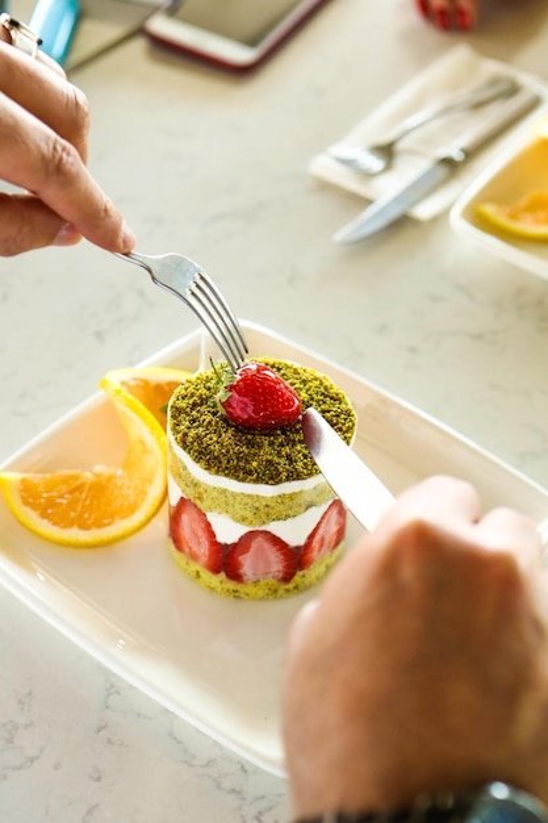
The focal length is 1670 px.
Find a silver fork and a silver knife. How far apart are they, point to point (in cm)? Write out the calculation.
Silver fork: pixel (196, 299), depth ~ 73.7 cm
Silver knife: pixel (435, 170), depth ~ 96.1 cm
Gap across the image ~ 15.5 cm
Depth gap = 96.1 - 73.7 = 22.4 cm
Distance = sqrt(gap across the image**2 + depth gap**2) = sqrt(15.5**2 + 22.4**2) = 27.2 cm
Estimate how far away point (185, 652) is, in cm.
72.3
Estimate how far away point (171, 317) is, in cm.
90.2
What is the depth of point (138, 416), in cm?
77.4
